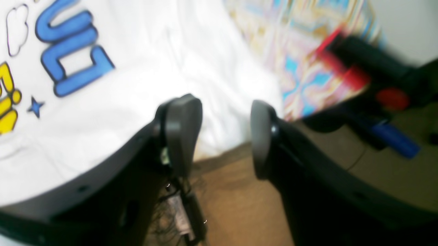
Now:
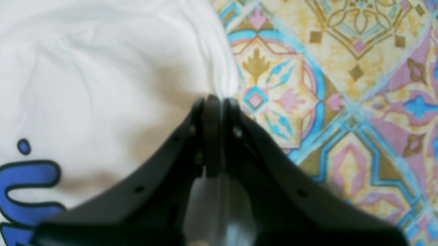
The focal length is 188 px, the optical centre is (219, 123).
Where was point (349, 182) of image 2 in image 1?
out of view
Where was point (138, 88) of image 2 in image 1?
out of view
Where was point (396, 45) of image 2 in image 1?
out of view
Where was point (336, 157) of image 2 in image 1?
out of view
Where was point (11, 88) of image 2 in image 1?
out of view
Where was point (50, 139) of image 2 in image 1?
out of view
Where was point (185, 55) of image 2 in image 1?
out of view
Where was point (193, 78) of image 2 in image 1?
out of view
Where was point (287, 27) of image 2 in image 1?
out of view
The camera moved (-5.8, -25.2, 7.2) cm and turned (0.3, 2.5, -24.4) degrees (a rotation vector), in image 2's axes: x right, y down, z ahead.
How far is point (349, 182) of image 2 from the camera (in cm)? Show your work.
Match in image 1: out of view, so can't triangulate
Depth ~ 12.0 cm
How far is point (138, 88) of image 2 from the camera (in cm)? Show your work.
Match in image 1: out of view, so can't triangulate
Depth ~ 11.7 cm
